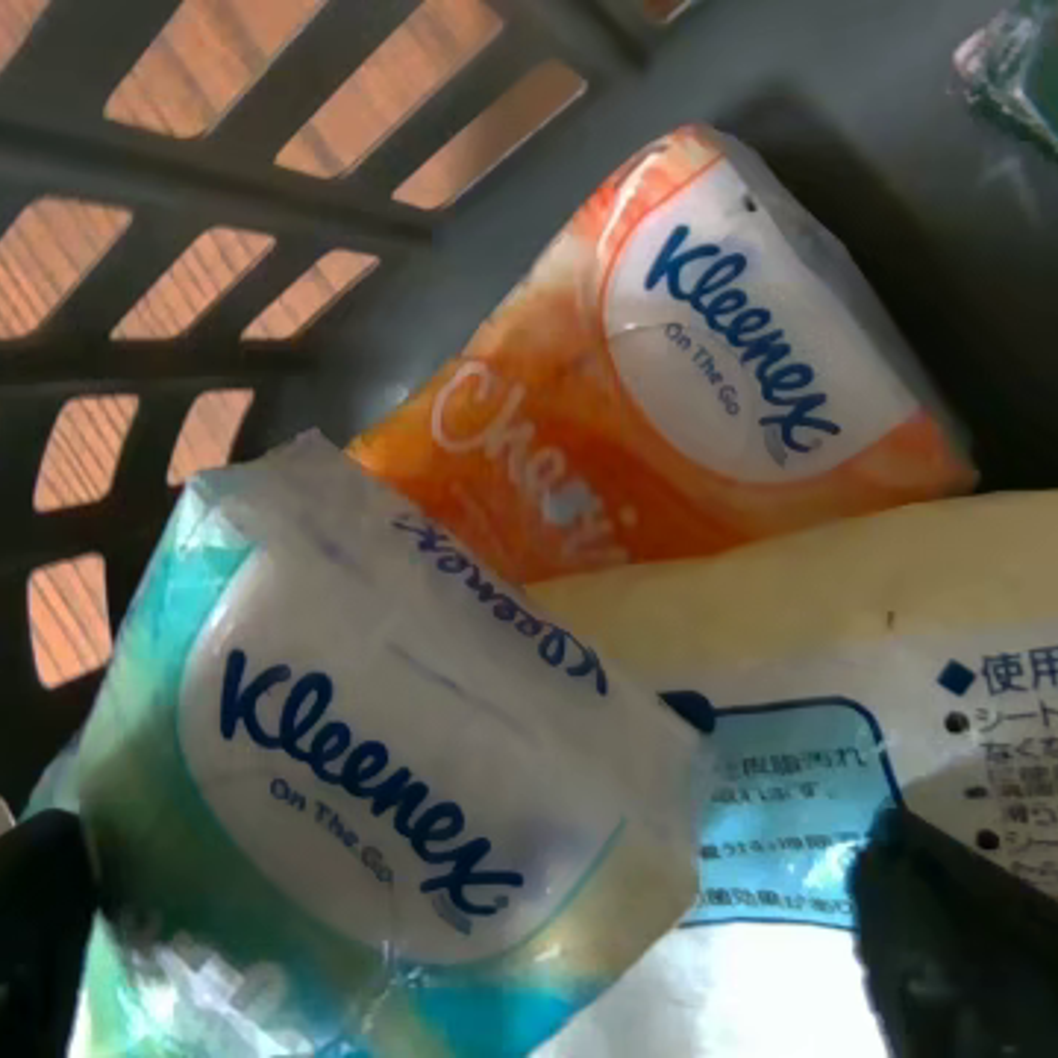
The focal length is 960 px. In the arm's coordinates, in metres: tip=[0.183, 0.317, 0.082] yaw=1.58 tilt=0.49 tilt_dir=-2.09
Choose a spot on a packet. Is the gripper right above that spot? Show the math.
Packet: at (680, 409)
Where the gripper would land: (454, 867)
Gap right in the image ~ 0.012 m
Gap up in the image ~ 0.043 m
Image right, in the arm's axes = (cos(yaw), sin(yaw)) = (cos(1.58), sin(1.58)) = (-0.009, 1.000)
Image up, in the arm's axes = (-sin(yaw), cos(yaw)) = (-1.000, -0.009)
Move = gap right * image right + gap up * image up = 0.012 * (-0.009, 1.000) + 0.043 * (-1.000, -0.009) = (-0.043, 0.012) m
New position = tip + move = (0.183, 0.317) + (-0.043, 0.012) = (0.140, 0.329) m
Length of the move = sqrt((-0.043)**2 + 0.012**2) = 0.045 m
Lined up (within 0.02 m)? 0.045 >= 0.02, so no
